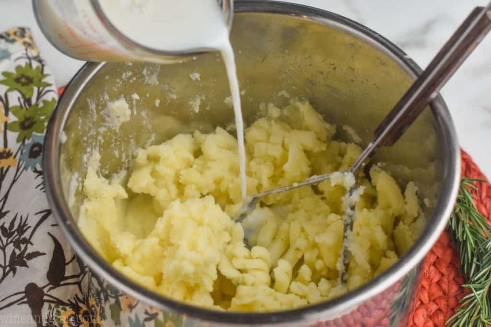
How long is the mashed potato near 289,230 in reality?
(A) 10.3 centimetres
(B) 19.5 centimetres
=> (B)
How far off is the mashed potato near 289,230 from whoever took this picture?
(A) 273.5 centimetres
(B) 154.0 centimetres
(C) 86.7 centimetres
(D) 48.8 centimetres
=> (D)
